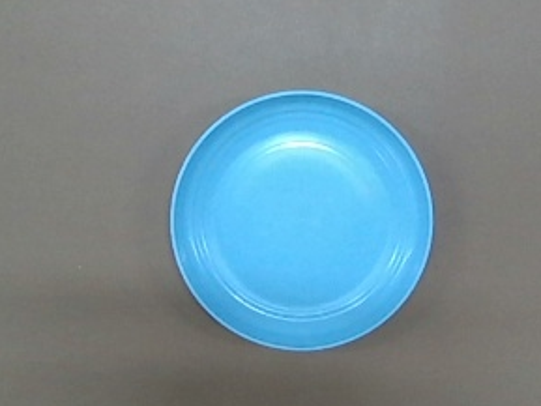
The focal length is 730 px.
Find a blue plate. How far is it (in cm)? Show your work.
Location: (304, 214)
Edges: (171, 220), (431, 220)
Span in the image = 431 - 171 = 260 px
True span ≈ 19.7 cm
Depth = focal length · true span / span in the image = 730 · 19.7 / 260 = 55.3 cm
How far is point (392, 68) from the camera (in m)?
0.56
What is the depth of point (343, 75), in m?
0.56
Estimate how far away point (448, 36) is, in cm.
56.2
